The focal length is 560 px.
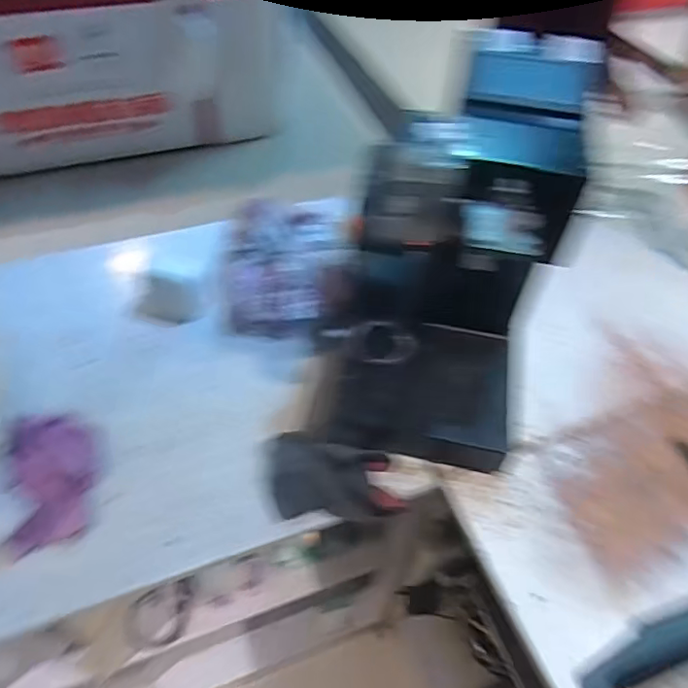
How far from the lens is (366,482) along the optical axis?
28.20 inches

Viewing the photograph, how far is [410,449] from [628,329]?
440 millimetres

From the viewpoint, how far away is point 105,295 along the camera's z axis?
33.93 inches

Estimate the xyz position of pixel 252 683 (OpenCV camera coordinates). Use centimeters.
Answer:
(-19.5, 72.2, 119.6)

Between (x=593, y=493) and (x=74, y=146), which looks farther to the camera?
(x=74, y=146)

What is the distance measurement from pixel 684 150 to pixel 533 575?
66.53 inches

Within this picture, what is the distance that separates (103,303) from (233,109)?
180.4 cm

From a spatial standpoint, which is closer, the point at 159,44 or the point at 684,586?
the point at 684,586

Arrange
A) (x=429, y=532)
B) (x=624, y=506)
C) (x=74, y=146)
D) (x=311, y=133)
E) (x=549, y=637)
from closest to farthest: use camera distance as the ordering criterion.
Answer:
(x=549, y=637) → (x=624, y=506) → (x=429, y=532) → (x=74, y=146) → (x=311, y=133)

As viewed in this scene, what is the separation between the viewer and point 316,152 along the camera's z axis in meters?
2.682

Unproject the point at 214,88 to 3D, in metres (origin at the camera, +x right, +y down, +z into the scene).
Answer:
(-0.520, -1.023, 2.255)

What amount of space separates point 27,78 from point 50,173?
0.451 metres

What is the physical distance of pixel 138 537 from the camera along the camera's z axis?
2.235 ft

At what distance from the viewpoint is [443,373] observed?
77.5 cm

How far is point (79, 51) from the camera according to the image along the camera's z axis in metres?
2.005

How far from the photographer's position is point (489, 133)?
0.569m

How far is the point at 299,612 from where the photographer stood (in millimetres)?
1228

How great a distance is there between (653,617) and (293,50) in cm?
239.1

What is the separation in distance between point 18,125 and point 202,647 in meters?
2.007

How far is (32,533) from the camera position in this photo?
65.1 centimetres

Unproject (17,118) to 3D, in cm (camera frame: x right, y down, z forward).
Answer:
(-123.7, -85.7, 213.4)

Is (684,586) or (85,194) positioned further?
(85,194)

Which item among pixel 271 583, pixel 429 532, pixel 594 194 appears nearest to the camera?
pixel 429 532
